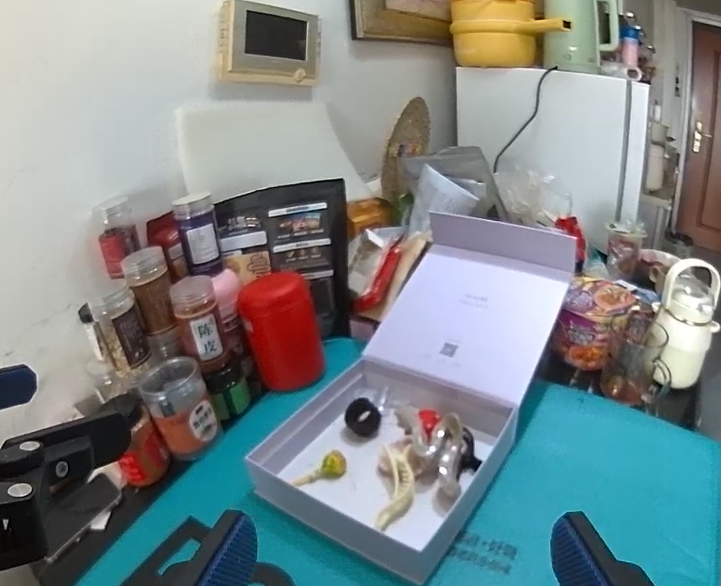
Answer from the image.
How far into the scene is point (620, 554), counting from the camera? Use a full sentence.

The distance from the camera to point (620, 554) comes out to 13.5 in.

How far would I have to move to get from point (699, 225) to point (437, 243) in a straight line? Use a full sentence.

Measured point to point, point (699, 225) and point (437, 243) are 143.8 in apart.

Estimate depth: point (699, 225). Use a full sentence.

In camera coordinates, point (699, 225) has a depth of 122.1 in.

is the camera less than 40 in away from point (60, 494)
Reply YES or NO.

YES

Would point (521, 438) be farther from the viewpoint than point (437, 243)? Reply YES or NO.

NO

Estimate depth: point (276, 571). Use a full sentence.

In this image, the depth of point (276, 571) is roughly 15.1 in.

